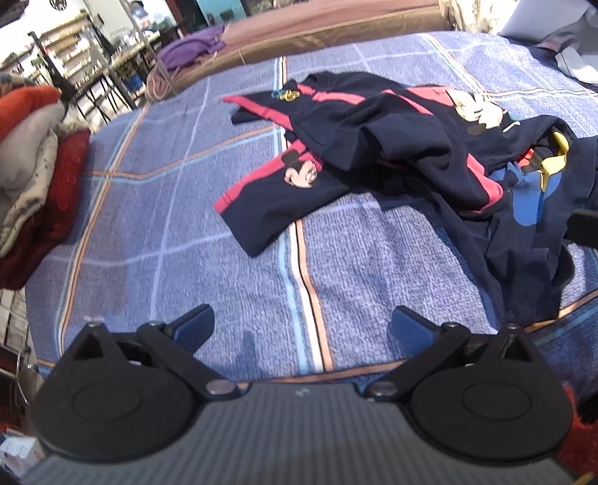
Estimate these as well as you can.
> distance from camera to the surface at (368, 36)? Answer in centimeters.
73.6 centimeters
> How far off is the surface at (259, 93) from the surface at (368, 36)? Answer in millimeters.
658 millimeters
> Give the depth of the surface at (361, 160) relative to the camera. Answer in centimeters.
23.0 centimeters
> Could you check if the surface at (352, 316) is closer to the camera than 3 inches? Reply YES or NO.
NO
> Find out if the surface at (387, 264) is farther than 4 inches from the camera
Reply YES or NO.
YES
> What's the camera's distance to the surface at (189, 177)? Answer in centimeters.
34.8 centimeters
